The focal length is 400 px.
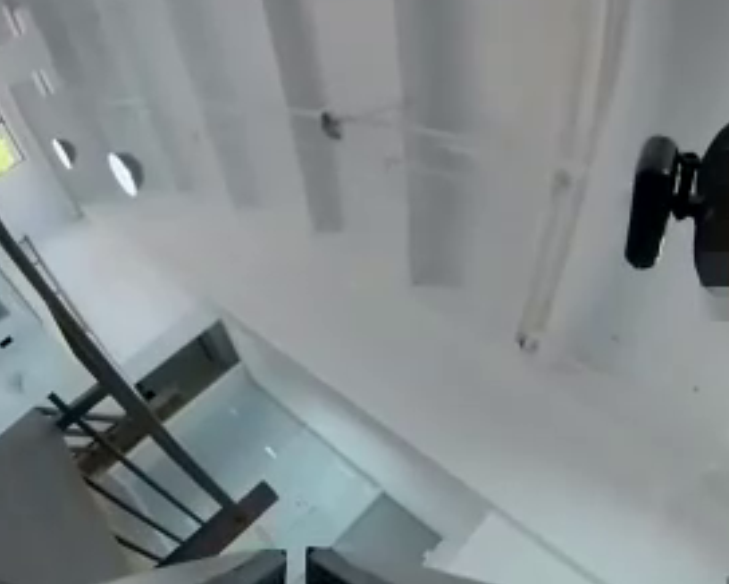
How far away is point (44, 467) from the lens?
77.7 centimetres

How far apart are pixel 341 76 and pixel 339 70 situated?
51 millimetres

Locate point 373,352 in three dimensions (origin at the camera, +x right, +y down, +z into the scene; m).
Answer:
(0.089, 0.536, 3.602)

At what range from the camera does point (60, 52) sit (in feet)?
16.34

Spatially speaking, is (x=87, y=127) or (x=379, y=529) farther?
(x=87, y=127)

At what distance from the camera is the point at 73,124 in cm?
568.6

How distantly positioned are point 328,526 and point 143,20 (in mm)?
6557

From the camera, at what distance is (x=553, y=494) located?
250.4 centimetres

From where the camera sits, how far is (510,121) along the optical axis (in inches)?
102.82

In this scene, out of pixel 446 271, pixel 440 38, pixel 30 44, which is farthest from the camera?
pixel 30 44

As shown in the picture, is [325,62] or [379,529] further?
[379,529]

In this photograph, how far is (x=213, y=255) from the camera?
4.93 m

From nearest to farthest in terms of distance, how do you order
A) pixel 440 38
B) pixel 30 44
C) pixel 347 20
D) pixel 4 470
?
pixel 4 470 < pixel 440 38 < pixel 347 20 < pixel 30 44

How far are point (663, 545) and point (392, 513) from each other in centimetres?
286.1

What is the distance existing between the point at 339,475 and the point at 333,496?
0.29m

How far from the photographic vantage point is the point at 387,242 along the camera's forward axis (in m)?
4.00

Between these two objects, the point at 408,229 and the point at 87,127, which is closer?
the point at 408,229

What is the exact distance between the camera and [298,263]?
460.9cm

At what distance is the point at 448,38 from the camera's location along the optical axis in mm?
2560

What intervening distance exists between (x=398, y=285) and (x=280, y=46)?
257.9 cm

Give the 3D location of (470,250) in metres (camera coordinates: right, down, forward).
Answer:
(0.873, -0.349, 3.379)

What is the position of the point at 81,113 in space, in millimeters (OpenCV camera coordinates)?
(-4484, -3099, 5558)

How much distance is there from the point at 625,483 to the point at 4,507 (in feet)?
10.97
